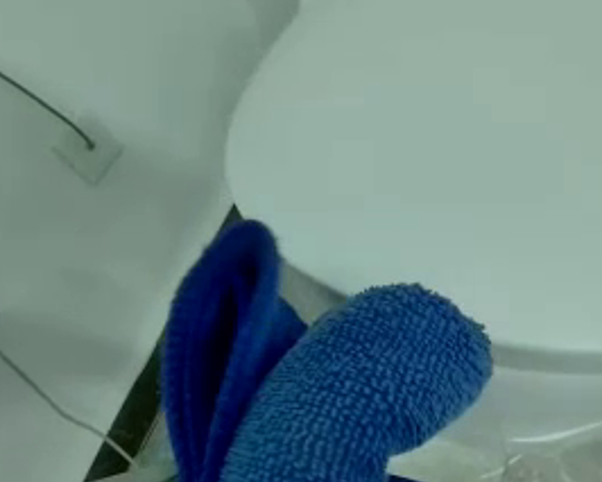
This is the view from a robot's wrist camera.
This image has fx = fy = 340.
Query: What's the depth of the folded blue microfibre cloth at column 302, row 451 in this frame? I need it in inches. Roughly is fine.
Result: Approx. 2 inches
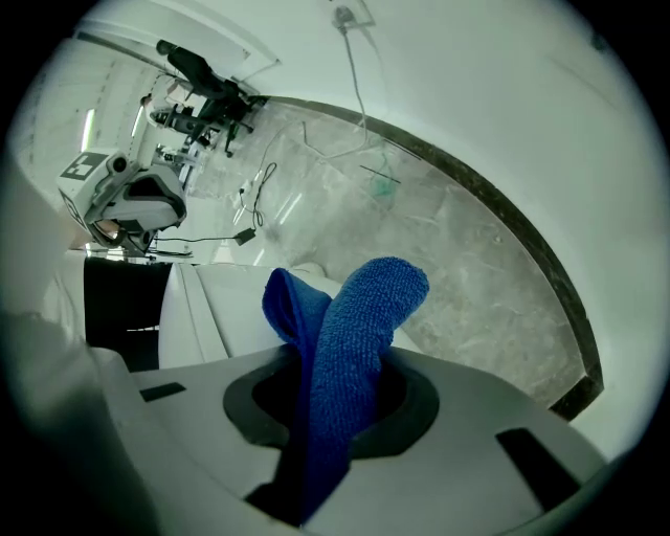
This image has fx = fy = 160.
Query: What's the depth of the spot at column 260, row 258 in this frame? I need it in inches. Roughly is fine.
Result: Approx. 32 inches
